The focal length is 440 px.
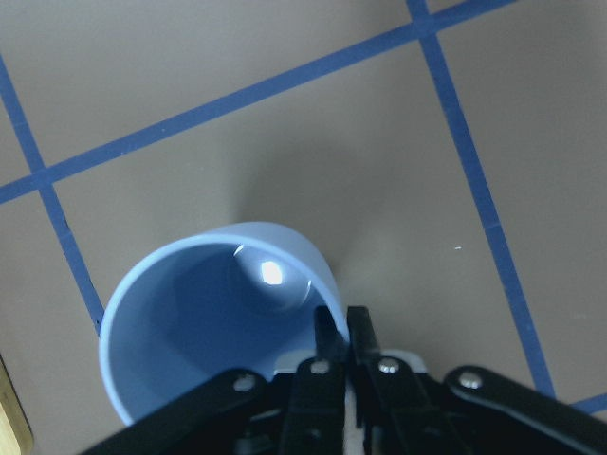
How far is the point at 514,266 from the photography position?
0.823 feet

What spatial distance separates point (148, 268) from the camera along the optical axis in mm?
146

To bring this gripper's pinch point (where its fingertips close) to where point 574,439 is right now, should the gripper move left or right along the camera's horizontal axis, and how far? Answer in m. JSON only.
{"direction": "right", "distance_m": 0.039}

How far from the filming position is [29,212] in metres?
0.27

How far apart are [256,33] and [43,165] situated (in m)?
0.15

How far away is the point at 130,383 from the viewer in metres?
0.15

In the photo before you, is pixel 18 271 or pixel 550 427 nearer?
pixel 550 427

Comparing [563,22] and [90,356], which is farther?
[90,356]

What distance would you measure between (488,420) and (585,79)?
21.2cm

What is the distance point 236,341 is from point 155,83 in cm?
15.0

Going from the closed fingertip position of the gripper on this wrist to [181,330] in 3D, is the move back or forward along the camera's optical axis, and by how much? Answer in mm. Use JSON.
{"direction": "forward", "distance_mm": 33}

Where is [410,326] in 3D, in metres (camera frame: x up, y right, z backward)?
(-0.059, 0.058, -0.259)

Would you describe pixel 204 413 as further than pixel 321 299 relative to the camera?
No

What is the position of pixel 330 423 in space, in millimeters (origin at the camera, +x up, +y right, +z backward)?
(-38, 4, -86)

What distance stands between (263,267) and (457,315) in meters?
0.12

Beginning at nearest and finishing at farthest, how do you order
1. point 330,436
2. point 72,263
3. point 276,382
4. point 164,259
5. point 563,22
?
point 330,436
point 276,382
point 164,259
point 563,22
point 72,263

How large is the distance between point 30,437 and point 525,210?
0.34 meters

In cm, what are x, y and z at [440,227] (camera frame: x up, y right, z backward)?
(-0.1, 7.3, -25.1)

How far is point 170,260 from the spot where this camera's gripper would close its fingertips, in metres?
0.07

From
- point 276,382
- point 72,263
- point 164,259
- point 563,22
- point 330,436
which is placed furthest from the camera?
point 72,263

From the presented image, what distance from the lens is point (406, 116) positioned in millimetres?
244

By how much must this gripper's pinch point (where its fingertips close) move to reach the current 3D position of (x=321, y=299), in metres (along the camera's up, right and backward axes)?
(0.000, -0.006, -0.075)

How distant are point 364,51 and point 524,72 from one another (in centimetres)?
8.7

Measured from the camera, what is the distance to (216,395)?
10.2 centimetres

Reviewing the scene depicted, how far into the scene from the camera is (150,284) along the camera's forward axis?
163mm

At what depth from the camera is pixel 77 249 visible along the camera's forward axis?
0.872 ft

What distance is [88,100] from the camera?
0.25m
